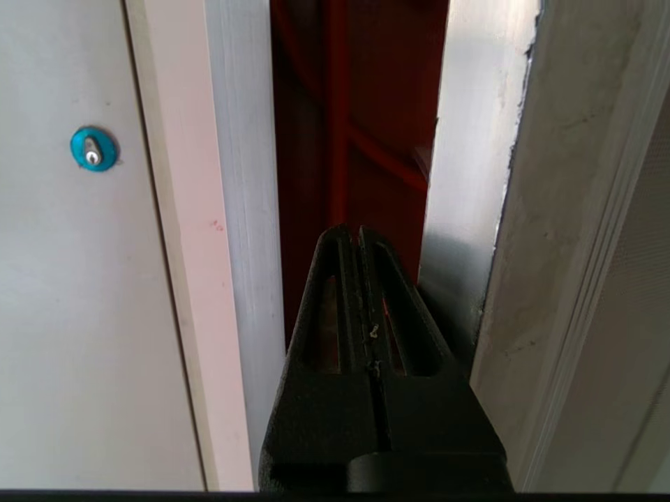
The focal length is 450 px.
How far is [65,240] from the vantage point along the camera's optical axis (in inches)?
21.71

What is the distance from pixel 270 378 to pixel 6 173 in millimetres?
400

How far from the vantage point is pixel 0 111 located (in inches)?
18.68

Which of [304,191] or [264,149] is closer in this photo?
[264,149]

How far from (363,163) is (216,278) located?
0.786 feet

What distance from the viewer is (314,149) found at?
0.43 m

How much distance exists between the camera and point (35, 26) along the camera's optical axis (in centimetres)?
44.1

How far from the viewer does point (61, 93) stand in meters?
0.47

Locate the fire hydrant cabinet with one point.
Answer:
[356, 118]

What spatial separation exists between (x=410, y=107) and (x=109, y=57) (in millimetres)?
316

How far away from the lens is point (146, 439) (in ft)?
2.30

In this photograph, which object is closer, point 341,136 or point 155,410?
point 341,136

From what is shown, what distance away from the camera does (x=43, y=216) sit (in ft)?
1.75

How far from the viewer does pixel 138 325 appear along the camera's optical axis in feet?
2.02

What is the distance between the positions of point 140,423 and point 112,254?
0.951ft

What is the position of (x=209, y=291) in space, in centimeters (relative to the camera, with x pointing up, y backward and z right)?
(-5.2, -57.0, -16.0)

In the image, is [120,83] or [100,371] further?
[100,371]

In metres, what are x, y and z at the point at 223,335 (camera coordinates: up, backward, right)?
(-0.113, -0.599, -0.148)
